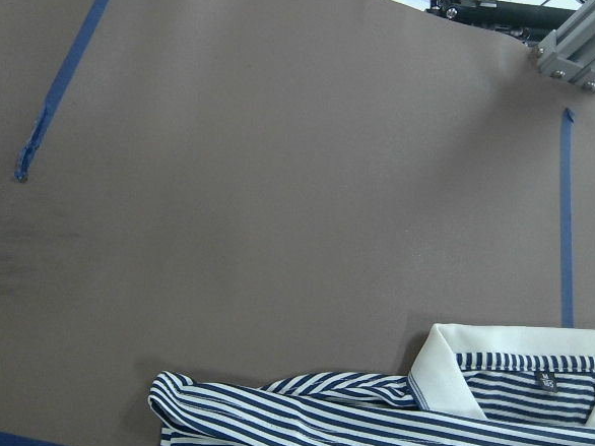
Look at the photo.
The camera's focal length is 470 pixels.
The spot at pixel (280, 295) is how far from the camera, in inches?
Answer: 12.3 inches.
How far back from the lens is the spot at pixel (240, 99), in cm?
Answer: 35.6 centimeters.
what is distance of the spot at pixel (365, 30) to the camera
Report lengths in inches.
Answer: 16.0 inches.
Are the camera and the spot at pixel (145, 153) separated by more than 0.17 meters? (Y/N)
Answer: Y.
